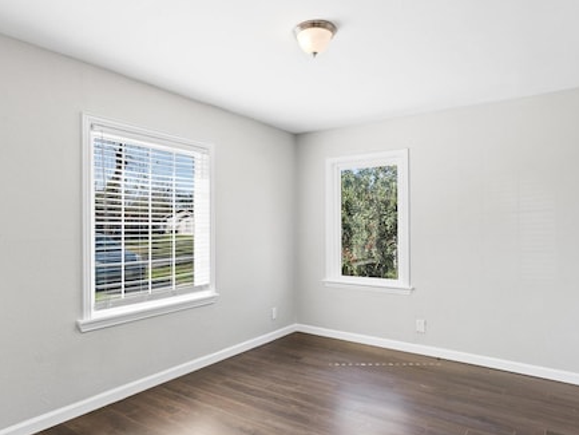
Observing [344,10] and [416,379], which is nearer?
[344,10]

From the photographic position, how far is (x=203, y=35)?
8.47ft

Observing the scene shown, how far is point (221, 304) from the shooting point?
4.08 metres

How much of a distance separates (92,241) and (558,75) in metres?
3.80

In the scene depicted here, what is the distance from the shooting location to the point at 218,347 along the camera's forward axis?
4043 mm

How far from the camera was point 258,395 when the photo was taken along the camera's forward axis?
10.5ft

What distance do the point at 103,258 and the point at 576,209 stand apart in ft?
12.8

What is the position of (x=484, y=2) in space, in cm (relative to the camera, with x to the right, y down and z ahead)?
(103, -114, 225)

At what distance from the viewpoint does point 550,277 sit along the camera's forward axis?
365 cm

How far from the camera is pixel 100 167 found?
3.07m

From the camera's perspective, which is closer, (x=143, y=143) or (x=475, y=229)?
(x=143, y=143)

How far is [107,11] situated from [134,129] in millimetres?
1125

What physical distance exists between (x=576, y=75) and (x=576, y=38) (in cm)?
76

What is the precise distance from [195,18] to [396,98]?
6.96 ft

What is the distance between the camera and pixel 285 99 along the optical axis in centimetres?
386

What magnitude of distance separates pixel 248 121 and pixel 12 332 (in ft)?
9.76

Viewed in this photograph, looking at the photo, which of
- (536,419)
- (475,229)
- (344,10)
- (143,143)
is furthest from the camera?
(475,229)

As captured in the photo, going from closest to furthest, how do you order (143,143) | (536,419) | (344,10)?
(344,10) < (536,419) < (143,143)

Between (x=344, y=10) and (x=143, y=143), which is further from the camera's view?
(x=143, y=143)

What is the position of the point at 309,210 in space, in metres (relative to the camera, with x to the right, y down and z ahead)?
(0.24, -0.08, 5.15)

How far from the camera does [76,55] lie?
9.30ft

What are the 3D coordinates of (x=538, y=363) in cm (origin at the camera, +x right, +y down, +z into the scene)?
(221, 130, 368)

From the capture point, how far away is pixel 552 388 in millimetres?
3405
